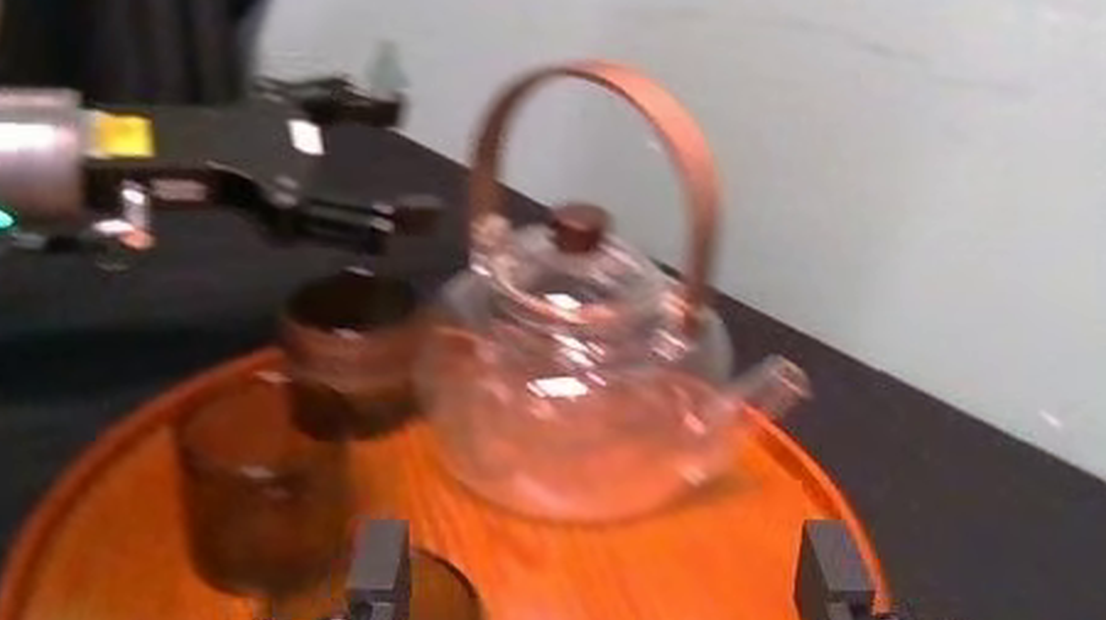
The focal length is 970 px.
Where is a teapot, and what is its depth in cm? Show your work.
Position in the image: (579, 393)
Opposite edges: (490, 103), (660, 505)
Size in pixels = sqrt((660 - 490)**2 + (505 - 103)**2) = 436 px
Real size ~ 18.8 cm
Distance = focal length * real size / size in pixels = 970 * 18.8 / 436 = 41.8 cm
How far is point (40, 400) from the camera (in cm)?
47.7
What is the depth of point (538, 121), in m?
0.760
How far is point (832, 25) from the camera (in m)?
0.545
